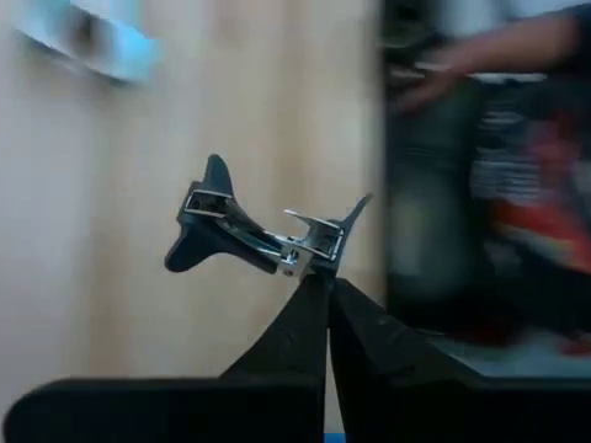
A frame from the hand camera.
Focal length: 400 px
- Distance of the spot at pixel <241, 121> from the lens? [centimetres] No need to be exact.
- roughly 28cm
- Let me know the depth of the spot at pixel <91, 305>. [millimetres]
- roughly 202mm
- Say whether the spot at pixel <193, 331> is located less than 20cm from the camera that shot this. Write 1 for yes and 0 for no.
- 0
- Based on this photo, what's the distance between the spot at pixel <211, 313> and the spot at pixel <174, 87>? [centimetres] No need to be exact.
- roughly 14cm
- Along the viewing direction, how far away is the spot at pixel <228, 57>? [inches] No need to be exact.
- roughly 11in
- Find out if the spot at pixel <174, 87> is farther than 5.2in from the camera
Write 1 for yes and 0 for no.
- 1
